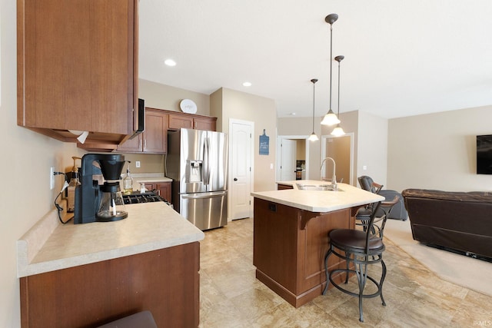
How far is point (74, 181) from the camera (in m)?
1.389
